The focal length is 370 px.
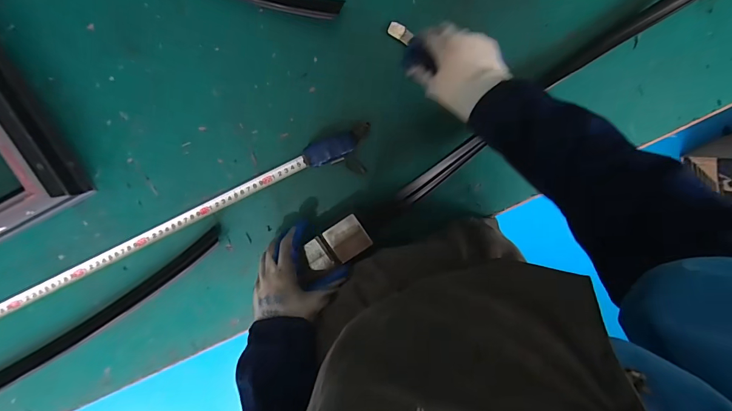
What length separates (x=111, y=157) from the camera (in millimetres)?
529

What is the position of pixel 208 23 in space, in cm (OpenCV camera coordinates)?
(-21.0, -24.6, 50.3)

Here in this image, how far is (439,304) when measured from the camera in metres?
0.269

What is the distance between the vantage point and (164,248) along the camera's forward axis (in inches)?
21.90

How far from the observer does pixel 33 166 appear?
1.514ft

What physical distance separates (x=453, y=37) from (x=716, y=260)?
291mm

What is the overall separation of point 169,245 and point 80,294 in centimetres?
14.9

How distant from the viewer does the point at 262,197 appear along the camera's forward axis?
21.43 inches

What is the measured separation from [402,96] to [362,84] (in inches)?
2.36

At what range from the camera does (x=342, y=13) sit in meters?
0.495

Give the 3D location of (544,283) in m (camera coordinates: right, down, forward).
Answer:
(0.137, 0.059, 0.277)

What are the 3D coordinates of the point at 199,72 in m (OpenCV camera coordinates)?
(-0.227, -0.183, 0.513)

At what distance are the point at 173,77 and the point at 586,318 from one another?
54.7 centimetres

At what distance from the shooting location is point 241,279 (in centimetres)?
56.1

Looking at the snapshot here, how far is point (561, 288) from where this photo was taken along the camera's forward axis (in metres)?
0.267

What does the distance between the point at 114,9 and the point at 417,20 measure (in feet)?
1.314

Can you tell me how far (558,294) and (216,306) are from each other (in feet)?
1.580

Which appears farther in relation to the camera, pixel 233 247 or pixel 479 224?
pixel 233 247

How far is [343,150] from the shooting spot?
0.487 m

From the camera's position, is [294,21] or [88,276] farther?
[88,276]
